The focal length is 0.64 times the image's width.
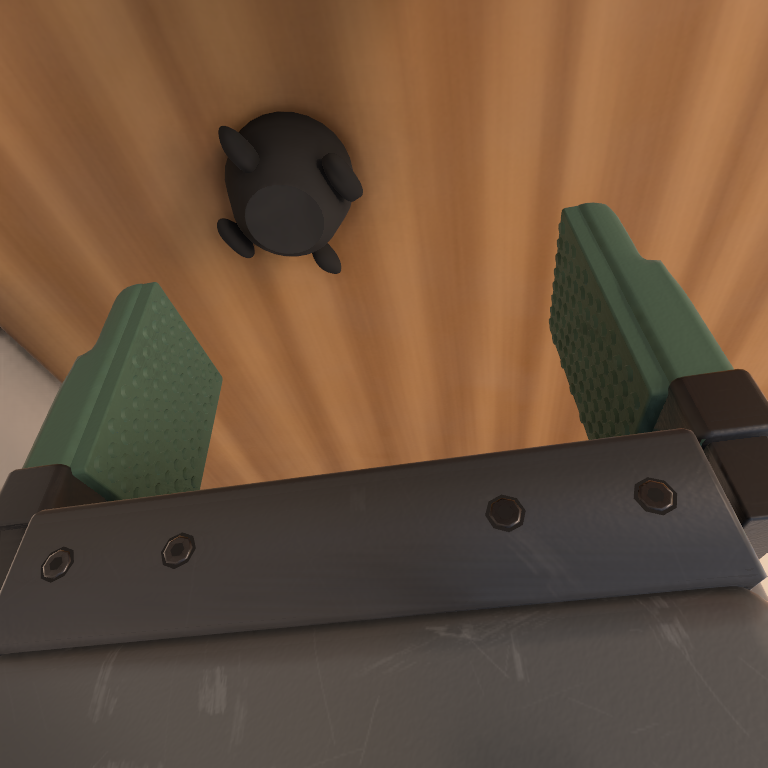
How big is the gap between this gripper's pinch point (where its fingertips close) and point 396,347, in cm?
19.0

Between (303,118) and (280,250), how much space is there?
2.11 inches

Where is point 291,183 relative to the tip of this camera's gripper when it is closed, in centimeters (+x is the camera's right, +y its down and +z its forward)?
(-3.1, -5.7, 6.4)

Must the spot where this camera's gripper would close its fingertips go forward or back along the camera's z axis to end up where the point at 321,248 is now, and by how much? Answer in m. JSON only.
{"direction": "forward", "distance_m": 0.094}

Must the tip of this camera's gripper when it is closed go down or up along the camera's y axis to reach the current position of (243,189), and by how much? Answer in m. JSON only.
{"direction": "up", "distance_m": 0.056}

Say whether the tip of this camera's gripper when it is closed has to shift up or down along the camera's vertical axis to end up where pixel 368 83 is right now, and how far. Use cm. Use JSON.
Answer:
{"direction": "up", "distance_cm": 9.9}

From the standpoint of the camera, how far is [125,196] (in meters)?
0.23

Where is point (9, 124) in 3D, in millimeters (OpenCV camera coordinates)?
(-154, -107, 206)

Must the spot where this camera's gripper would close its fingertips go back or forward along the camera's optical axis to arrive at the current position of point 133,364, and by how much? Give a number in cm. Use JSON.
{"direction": "back", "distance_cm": 2.3}

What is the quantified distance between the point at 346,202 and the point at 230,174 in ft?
0.16

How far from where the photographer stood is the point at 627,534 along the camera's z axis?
58mm

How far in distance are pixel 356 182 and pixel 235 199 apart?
0.05m

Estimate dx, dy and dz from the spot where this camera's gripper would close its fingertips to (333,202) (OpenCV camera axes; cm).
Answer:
(-1.6, -5.4, 7.5)

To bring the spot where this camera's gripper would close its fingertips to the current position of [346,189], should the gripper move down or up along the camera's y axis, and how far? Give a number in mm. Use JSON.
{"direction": "up", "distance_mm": 57}

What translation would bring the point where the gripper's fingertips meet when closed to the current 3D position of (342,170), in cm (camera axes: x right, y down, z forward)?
(-1.2, -6.3, 6.5)

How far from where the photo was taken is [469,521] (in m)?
0.06

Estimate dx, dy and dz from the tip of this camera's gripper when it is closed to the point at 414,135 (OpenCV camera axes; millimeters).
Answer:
(18, -87, 87)

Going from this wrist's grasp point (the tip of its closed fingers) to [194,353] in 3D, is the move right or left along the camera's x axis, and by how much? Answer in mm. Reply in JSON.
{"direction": "left", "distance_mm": 46}

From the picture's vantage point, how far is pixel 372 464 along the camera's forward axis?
1.416ft

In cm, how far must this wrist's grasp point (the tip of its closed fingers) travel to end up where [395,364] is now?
20.2
